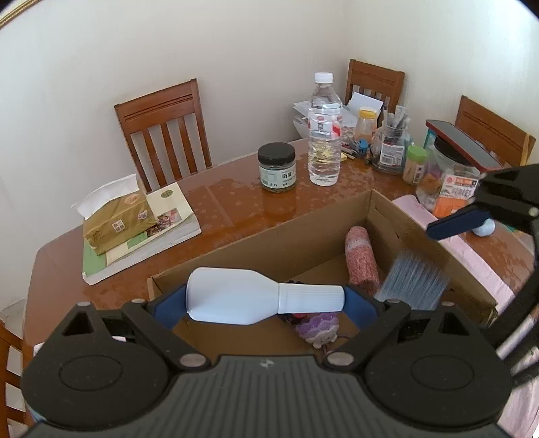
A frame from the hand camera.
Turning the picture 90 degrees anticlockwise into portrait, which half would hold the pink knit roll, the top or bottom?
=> Top
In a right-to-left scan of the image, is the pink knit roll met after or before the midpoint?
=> Before
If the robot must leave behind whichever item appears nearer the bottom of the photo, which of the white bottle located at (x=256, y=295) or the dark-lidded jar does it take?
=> The dark-lidded jar
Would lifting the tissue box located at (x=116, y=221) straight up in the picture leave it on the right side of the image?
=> No
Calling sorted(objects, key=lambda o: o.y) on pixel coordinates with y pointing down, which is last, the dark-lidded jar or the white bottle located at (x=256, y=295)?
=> The white bottle
